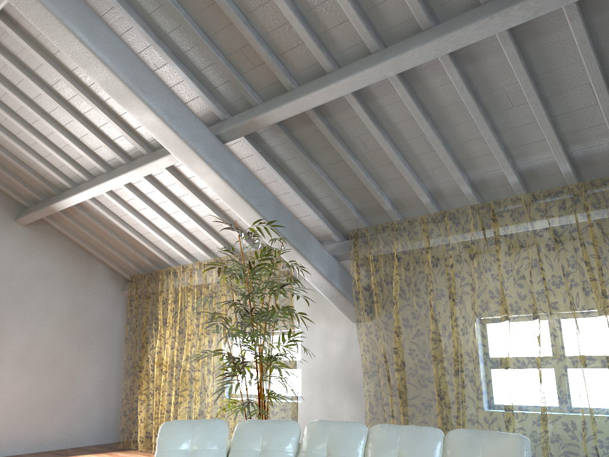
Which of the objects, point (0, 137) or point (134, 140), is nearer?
point (134, 140)

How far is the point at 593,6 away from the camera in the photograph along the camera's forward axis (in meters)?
3.35

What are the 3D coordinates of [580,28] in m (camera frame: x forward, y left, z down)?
(3.42, -1.79, -1.29)

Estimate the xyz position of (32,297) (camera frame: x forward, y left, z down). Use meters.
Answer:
(7.75, 4.00, 1.02)

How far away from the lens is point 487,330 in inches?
408

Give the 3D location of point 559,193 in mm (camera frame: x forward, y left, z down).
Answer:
(9978, -4821, -669)

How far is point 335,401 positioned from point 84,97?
4.50 meters

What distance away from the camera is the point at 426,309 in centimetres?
1148

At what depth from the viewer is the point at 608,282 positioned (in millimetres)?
9282

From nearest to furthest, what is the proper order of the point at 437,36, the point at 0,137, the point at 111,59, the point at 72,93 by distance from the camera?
1. the point at 437,36
2. the point at 111,59
3. the point at 72,93
4. the point at 0,137

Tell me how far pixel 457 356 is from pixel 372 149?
11.0 meters

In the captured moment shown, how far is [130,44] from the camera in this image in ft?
15.4

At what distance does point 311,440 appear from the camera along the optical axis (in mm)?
3290

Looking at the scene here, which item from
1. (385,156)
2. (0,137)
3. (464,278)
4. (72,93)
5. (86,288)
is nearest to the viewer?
(385,156)

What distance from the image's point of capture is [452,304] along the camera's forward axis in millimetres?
15448

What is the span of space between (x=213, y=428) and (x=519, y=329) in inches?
314

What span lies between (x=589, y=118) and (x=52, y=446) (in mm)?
7902

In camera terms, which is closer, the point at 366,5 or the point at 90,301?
the point at 366,5

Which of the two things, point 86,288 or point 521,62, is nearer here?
point 521,62

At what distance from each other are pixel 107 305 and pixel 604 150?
740cm

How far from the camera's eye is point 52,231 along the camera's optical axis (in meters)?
8.15

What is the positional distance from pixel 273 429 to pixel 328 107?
8.80 feet

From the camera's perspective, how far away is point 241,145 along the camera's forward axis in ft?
17.6
